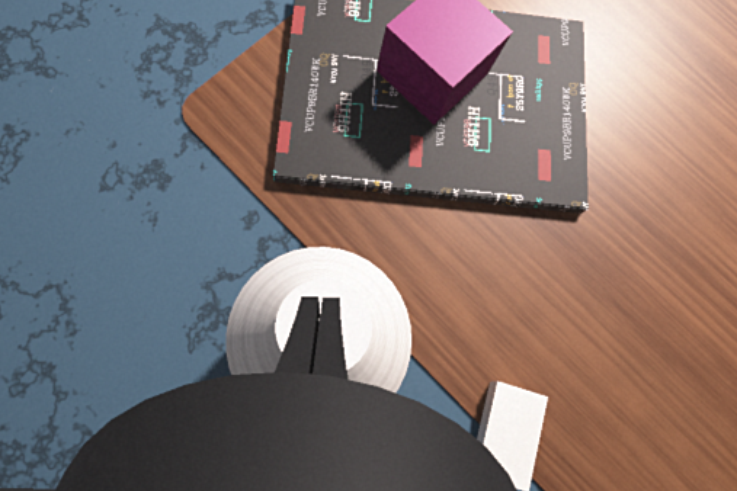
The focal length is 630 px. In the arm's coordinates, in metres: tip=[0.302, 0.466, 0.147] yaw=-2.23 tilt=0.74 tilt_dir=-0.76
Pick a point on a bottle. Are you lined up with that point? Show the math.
Bottle: pixel (305, 265)
Spot straight below the gripper: (316, 326)
Offset right in the image ≈ -0.003 m
Offset up in the image ≈ 0.025 m
Image right, in the arm's axes = (cos(yaw), sin(yaw)) = (cos(-2.23), sin(-2.23)) = (-0.612, -0.790)
Image up, in the arm's axes = (-sin(yaw), cos(yaw)) = (0.790, -0.612)
Move = offset right × image right + offset up × image up = -0.003 × (-0.612, -0.790) + 0.025 × (0.790, -0.612) = (0.022, -0.013) m
New position = tip + move = (0.302, 0.466) + (0.022, -0.013) = (0.324, 0.453) m
Length of the move = √(0.022² + (-0.013)²) = 0.026 m
Lined up (within 0.02 m)? 0.026 ≥ 0.02, so no
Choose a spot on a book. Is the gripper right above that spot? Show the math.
Book: pixel (399, 147)
Spot straight below the gripper: (316, 326)
Offset right in the image ≈ 0.046 m
Offset up in the image ≈ 0.113 m
Image right, in the arm's axes = (cos(yaw), sin(yaw)) = (cos(-2.23), sin(-2.23)) = (-0.612, -0.790)
Image up, in the arm's axes = (-sin(yaw), cos(yaw)) = (0.790, -0.612)
Move = offset right × image right + offset up × image up = 0.046 × (-0.612, -0.790) + 0.113 × (0.790, -0.612) = (0.061, -0.105) m
New position = tip + move = (0.302, 0.466) + (0.061, -0.105) = (0.363, 0.361) m
Length of the move = √(0.061² + (-0.105)²) = 0.121 m
Lined up (within 0.02 m)? 0.121 ≥ 0.02, so no
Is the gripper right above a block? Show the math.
Block: pixel (513, 429)
Spot straight below the gripper: (316, 326)
Offset right in the image ≈ 0.103 m
Offset up in the image ≈ -0.037 m
Image right, in the arm's axes = (cos(yaw), sin(yaw)) = (cos(-2.23), sin(-2.23)) = (-0.612, -0.790)
Image up, in the arm's axes = (-sin(yaw), cos(yaw)) = (0.790, -0.612)
Move = offset right × image right + offset up × image up = 0.103 × (-0.612, -0.790) + (-0.037) × (0.790, -0.612) = (-0.092, -0.059) m
New position = tip + move = (0.302, 0.466) + (-0.092, -0.059) = (0.210, 0.407) m
Length of the move = √((-0.092)² + (-0.059)²) = 0.109 m
Lined up (within 0.02 m)? 0.109 ≥ 0.02, so no
